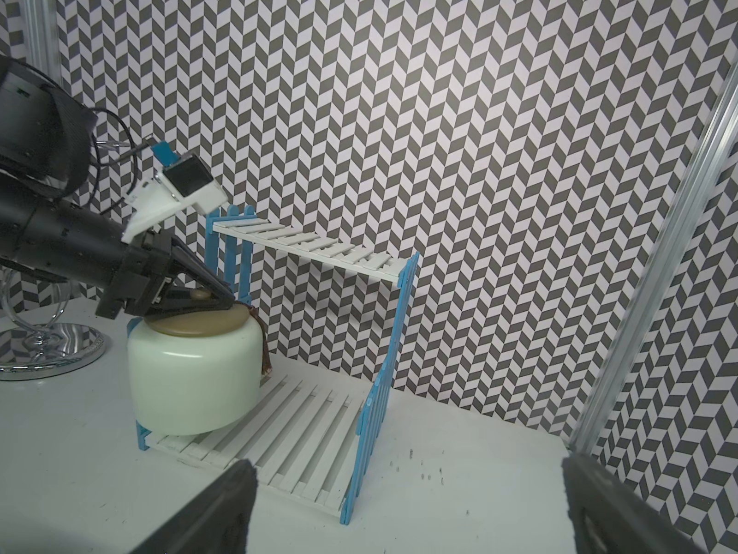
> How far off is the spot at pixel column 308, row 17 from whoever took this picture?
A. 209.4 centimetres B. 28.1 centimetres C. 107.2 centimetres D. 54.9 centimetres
D
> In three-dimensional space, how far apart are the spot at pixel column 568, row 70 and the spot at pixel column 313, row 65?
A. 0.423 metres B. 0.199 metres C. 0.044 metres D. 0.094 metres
A
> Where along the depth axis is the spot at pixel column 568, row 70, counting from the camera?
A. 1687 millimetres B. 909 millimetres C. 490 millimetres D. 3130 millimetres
C
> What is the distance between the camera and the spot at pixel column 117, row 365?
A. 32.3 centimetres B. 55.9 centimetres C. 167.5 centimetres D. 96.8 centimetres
B
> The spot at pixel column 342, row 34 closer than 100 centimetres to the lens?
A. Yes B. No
A
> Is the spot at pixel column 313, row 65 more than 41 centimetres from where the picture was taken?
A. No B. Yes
B
